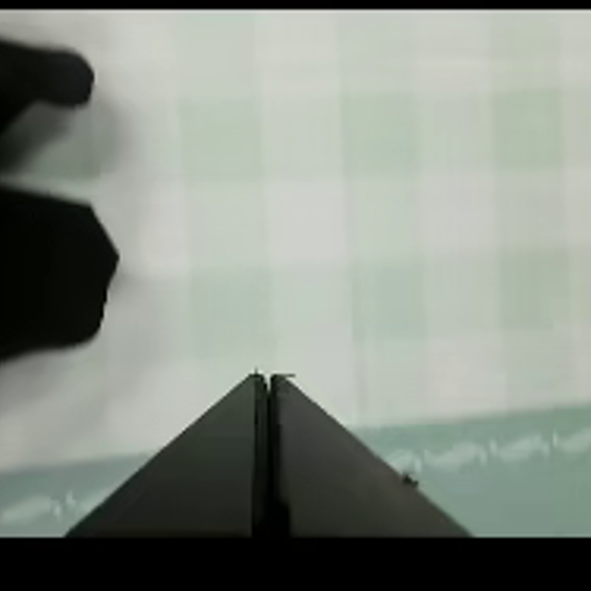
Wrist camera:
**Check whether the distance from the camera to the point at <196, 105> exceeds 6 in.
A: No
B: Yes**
B

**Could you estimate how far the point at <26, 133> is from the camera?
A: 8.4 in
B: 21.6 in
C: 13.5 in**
C

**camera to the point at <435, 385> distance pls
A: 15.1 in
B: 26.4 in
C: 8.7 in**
A

